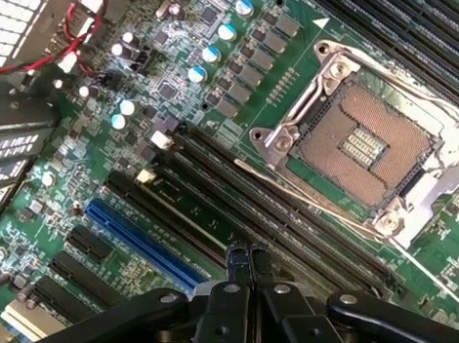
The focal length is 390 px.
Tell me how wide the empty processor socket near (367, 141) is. 6.0 centimeters
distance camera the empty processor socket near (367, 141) 19.9 centimeters
